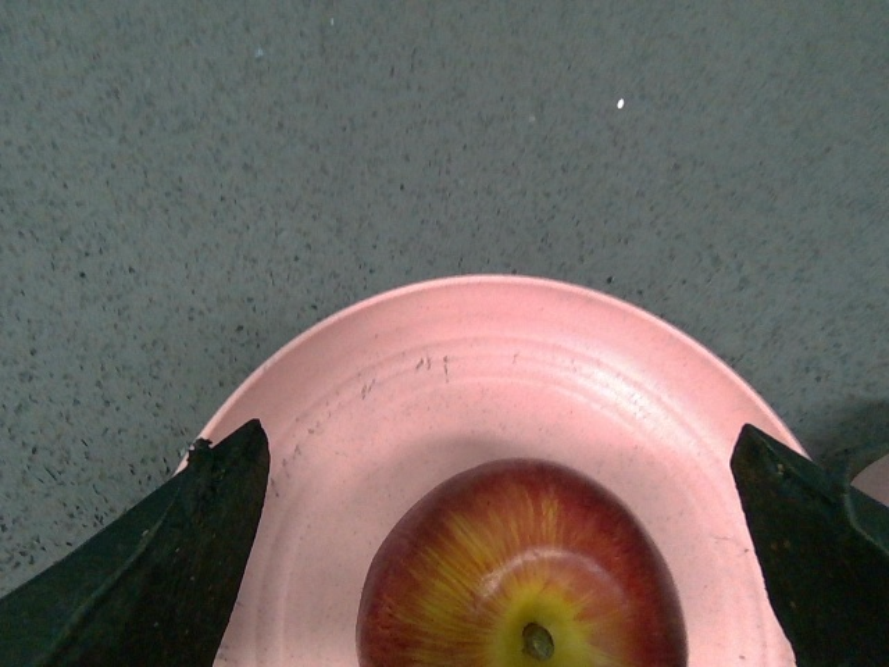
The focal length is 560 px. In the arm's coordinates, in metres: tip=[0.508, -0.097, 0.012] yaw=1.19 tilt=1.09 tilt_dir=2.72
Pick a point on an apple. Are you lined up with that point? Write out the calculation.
Apple: at (520, 578)
Going straight down, the gripper lands at: (474, 492)
Error right in the picture ≈ 0.008 m
Error up in the picture ≈ -0.018 m
Picture right, in the arm's axes = (cos(yaw), sin(yaw)) = (cos(1.19), sin(1.19)) = (0.372, 0.928)
Picture up, in the arm's axes = (-sin(yaw), cos(yaw)) = (-0.928, 0.372)
Move = error right * picture right + error up * picture up = 0.008 * (0.372, 0.928) + (-0.018) * (-0.928, 0.372) = (0.020, 0.001) m
New position = tip + move = (0.508, -0.097) + (0.020, 0.001) = (0.528, -0.096) m
Distance to move = sqrt(0.020^2 + 0.001^2) = 0.02002 m
Lined up (within 0.02 m)? 0.02002 >= 0.02, so no
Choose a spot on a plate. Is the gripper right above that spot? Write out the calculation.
Plate: at (472, 355)
Going straight down, the gripper lands at: (474, 492)
Error right in the picture ≈ 0.008 m
Error up in the picture ≈ 0.068 m
Picture right, in the arm's axes = (cos(yaw), sin(yaw)) = (cos(1.19), sin(1.19)) = (0.372, 0.928)
Picture up, in the arm's axes = (-sin(yaw), cos(yaw)) = (-0.928, 0.372)
Move = error right * picture right + error up * picture up = 0.008 * (0.372, 0.928) + 0.068 * (-0.928, 0.372) = (-0.060, 0.033) m
New position = tip + move = (0.508, -0.097) + (-0.060, 0.033) = (0.448, -0.064) m
Distance to move = sqrt((-0.060)^2 + 0.033^2) = 0.068 m
Lined up (within 0.02 m)? 0.068 >= 0.02, so no
